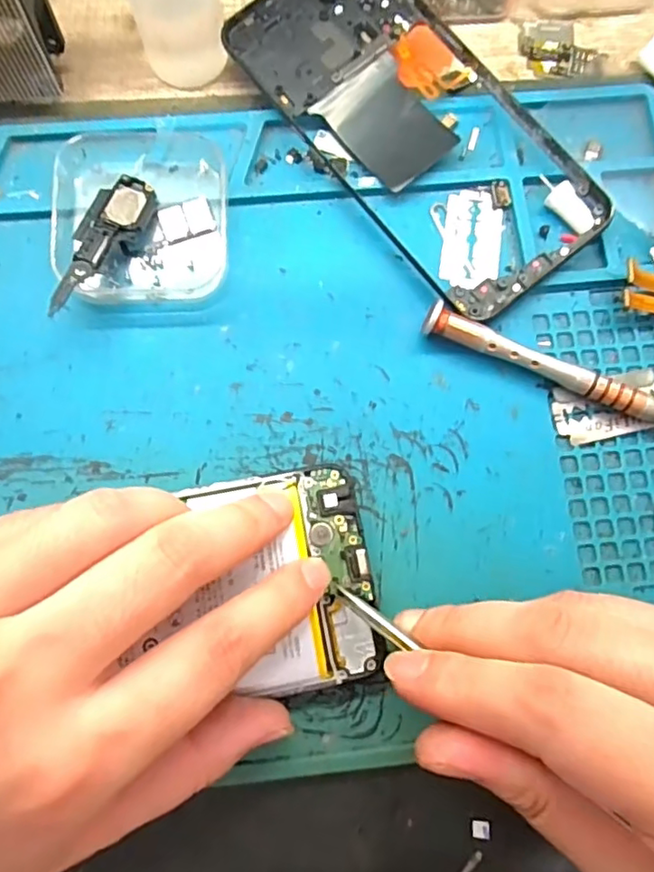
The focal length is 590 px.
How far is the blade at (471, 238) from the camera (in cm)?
23.3
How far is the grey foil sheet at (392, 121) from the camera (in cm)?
23.7
